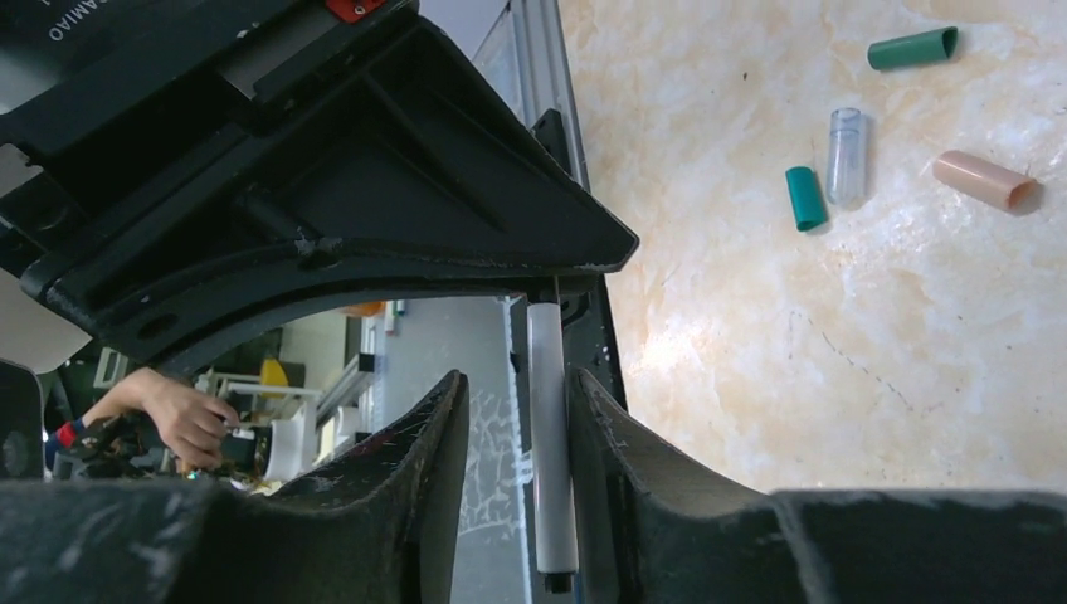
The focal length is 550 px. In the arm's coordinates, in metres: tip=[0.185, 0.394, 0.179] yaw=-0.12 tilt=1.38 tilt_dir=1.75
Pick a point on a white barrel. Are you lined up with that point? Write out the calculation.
White barrel: pixel (550, 429)
Going straight down, the gripper lands at: (519, 380)
Offset right in the image ≈ 0.012 m
Offset up in the image ≈ -0.015 m
Image right, in the arm's axes = (cos(yaw), sin(yaw)) = (cos(-0.12), sin(-0.12)) = (0.993, -0.120)
Image up, in the arm's axes = (-sin(yaw), cos(yaw)) = (0.120, 0.993)
Move = offset right × image right + offset up × image up = 0.012 × (0.993, -0.120) + (-0.015) × (0.120, 0.993) = (0.010, -0.016) m
New position = tip + move = (0.185, 0.394) + (0.010, -0.016) = (0.195, 0.378) m
Distance to move = √(0.010² + (-0.016)²) = 0.019 m
Lined up (within 0.02 m)? 0.019 < 0.02, so yes
